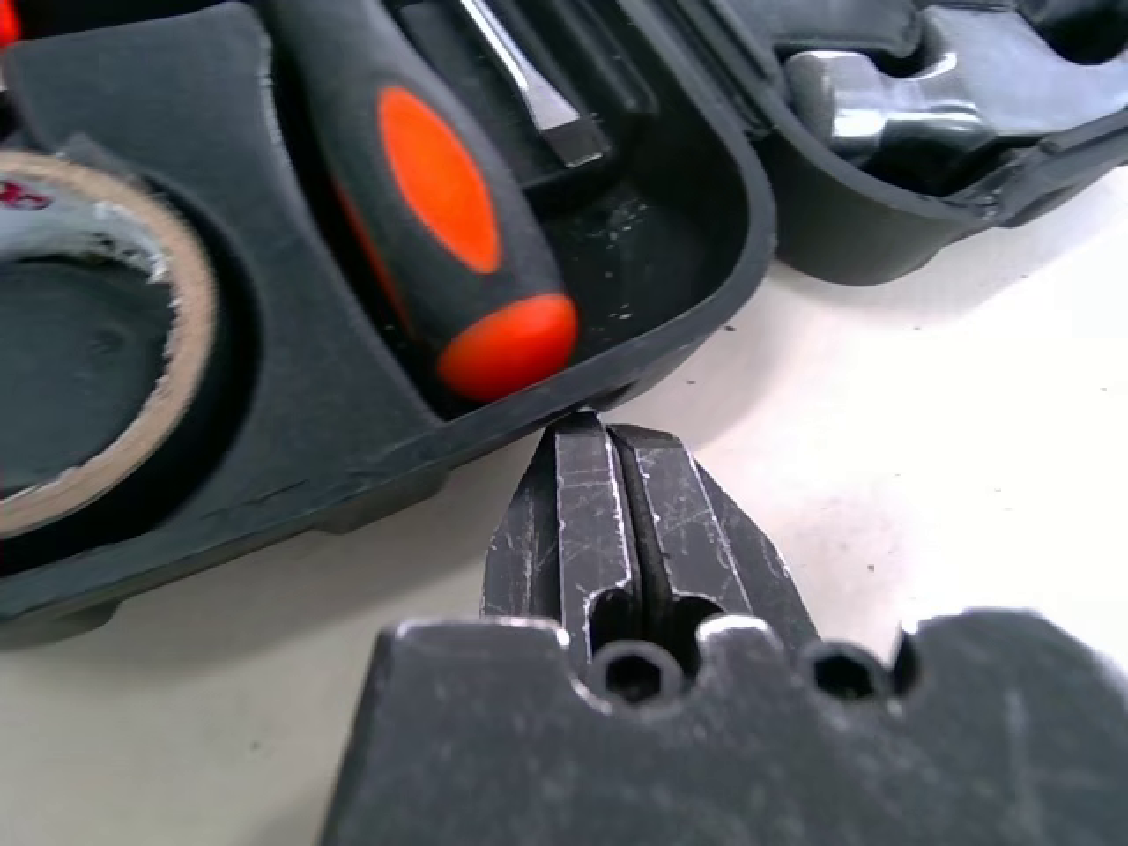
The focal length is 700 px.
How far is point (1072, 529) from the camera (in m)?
0.130
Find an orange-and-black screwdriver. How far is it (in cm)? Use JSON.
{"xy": [441, 215], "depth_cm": 9.7}
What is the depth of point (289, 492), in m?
0.084
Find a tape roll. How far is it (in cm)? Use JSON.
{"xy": [64, 210], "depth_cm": 9.3}
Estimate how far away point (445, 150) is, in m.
0.101
